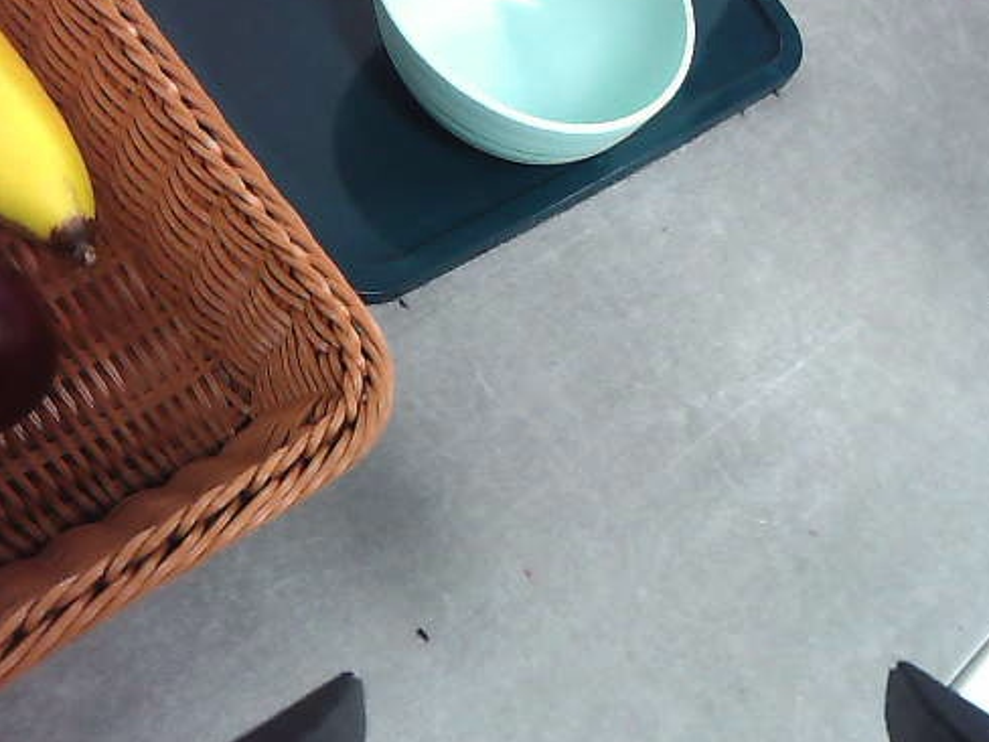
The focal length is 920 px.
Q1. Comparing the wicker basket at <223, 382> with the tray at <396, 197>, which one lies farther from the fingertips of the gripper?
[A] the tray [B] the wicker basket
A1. [A]

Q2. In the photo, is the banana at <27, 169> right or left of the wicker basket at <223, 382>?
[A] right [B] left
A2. [B]

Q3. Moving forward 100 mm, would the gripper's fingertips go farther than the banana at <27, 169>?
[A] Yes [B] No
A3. [B]

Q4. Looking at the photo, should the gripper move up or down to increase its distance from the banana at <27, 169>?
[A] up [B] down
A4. [B]

